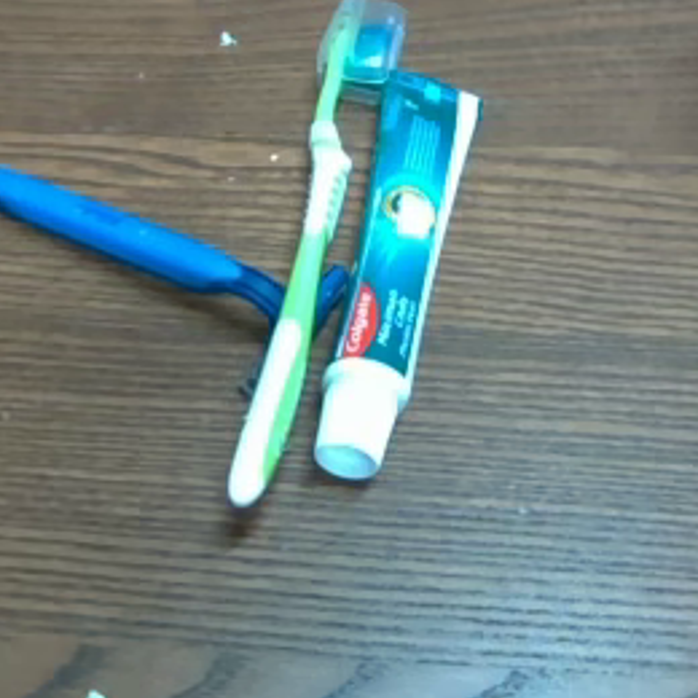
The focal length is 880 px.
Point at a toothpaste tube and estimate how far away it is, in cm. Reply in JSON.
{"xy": [428, 124], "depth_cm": 25.8}
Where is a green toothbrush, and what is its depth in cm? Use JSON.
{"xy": [369, 25], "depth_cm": 28.4}
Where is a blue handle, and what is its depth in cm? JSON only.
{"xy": [38, 202], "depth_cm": 24.5}
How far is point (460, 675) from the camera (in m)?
0.188
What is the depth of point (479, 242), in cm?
25.4
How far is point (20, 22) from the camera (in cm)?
30.9
